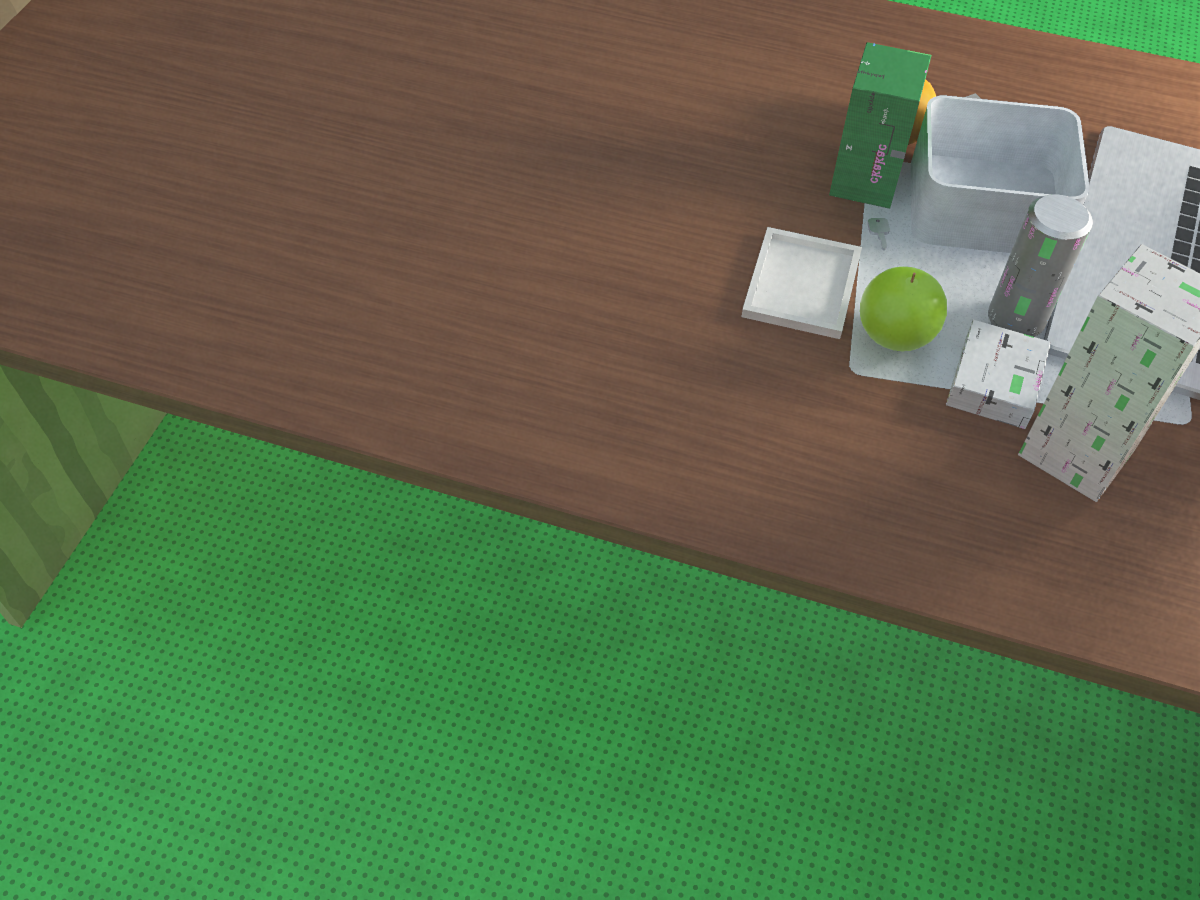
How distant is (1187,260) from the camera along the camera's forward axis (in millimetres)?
1165

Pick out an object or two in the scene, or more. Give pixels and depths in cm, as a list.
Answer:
- bin (994,161): 125.7 cm
- key (879,229): 119.7 cm

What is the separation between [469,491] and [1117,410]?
20.42 inches

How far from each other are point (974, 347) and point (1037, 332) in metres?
0.078

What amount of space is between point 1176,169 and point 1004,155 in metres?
0.172

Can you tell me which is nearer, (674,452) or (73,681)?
(674,452)

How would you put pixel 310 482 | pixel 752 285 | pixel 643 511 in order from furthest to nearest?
pixel 310 482 > pixel 752 285 > pixel 643 511

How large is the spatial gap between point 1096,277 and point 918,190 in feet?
0.605

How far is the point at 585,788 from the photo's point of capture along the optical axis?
1.584 m

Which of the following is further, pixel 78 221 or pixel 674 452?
pixel 78 221

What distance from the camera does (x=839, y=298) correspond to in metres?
1.145

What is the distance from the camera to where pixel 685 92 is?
132.0 centimetres

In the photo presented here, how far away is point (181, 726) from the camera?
5.335 ft

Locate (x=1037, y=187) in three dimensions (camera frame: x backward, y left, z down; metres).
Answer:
(-1.235, -0.440, -0.264)

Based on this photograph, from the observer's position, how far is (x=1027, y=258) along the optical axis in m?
1.047

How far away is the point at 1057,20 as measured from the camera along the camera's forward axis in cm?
254.0

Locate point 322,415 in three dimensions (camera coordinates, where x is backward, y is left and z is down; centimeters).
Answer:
(-106.3, 24.0, -3.0)

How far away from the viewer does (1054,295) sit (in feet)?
3.525
